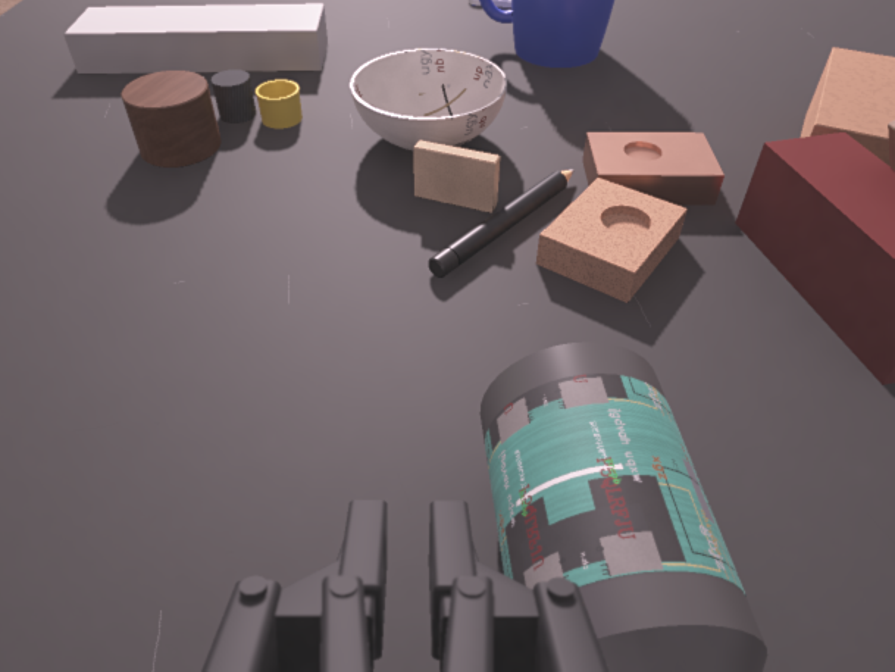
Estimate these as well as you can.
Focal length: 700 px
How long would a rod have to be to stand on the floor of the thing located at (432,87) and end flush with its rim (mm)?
Roughly 38 mm.
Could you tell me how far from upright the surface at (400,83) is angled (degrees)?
Roughly 33 deg.
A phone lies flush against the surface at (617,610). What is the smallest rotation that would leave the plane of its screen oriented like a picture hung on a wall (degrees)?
Roughly 70 deg.
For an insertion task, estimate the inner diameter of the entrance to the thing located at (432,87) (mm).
Roughly 99 mm.
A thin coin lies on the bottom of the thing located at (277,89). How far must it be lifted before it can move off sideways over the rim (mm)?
Roughly 20 mm.
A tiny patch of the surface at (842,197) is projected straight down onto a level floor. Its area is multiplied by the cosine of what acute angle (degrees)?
Roughly 0 deg.
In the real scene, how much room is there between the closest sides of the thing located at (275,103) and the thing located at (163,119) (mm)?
Roughly 33 mm.
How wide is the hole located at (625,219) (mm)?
Roughly 27 mm.
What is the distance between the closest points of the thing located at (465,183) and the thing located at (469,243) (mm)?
Roughly 8 mm.
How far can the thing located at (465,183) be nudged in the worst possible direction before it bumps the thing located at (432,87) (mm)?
Roughly 13 mm.
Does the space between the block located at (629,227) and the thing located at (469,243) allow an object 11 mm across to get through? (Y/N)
Y.
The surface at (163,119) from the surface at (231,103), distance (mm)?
Roughly 68 mm.
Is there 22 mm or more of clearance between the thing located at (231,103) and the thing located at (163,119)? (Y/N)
N.
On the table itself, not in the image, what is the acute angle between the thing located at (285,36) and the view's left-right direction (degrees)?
Roughly 2 deg.
